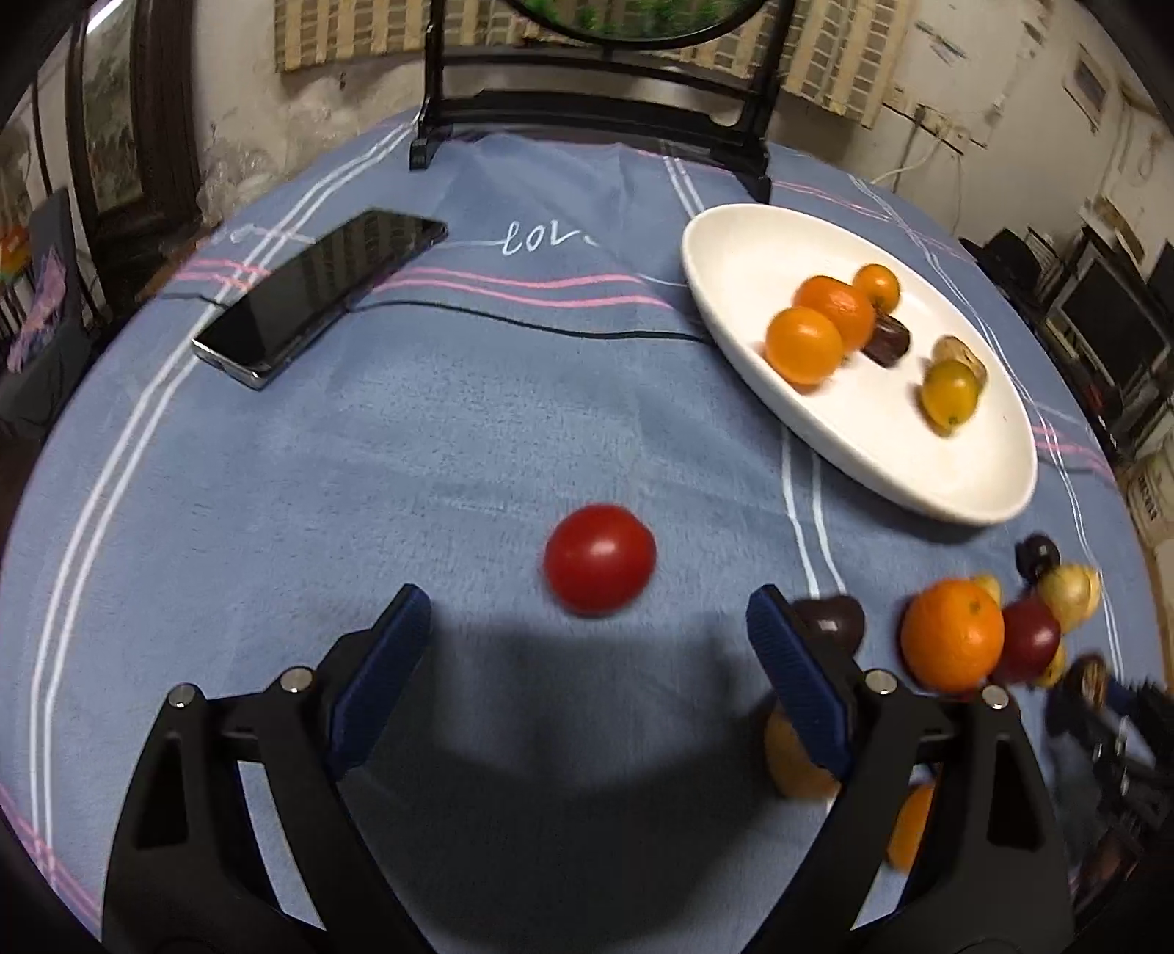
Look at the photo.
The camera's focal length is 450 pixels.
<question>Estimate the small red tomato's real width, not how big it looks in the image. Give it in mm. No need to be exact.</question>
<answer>33 mm</answer>
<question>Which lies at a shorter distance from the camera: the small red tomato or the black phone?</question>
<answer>the small red tomato</answer>
